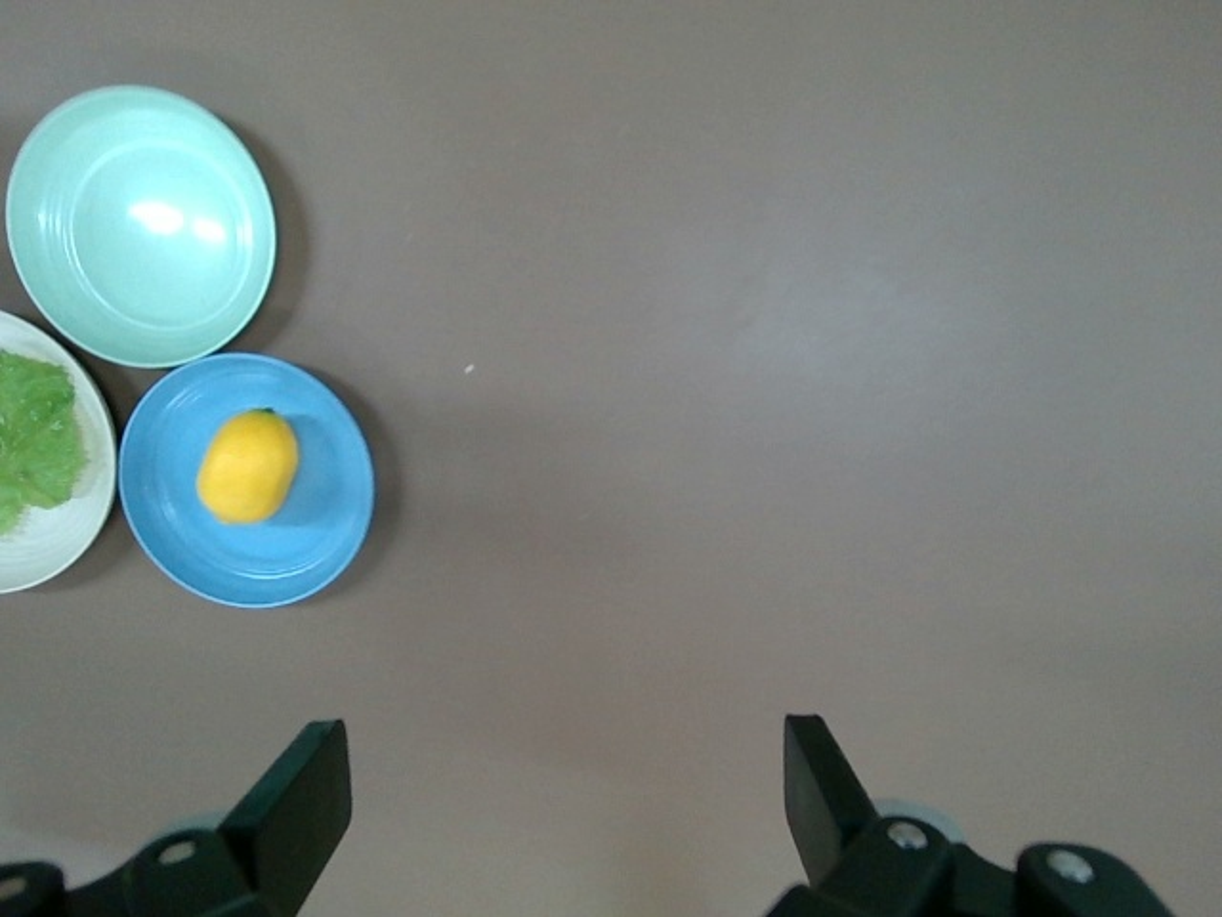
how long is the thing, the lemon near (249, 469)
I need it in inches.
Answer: 3.4 inches, roughly.
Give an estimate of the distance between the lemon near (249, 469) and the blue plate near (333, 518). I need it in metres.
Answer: Estimated: 0.080 metres.
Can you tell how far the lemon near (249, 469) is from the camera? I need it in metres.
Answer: Its depth is about 0.523 metres.
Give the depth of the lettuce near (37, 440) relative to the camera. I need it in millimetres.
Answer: Depth: 568 millimetres.
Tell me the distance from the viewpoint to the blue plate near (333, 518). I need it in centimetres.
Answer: Maybe 58.2 centimetres.
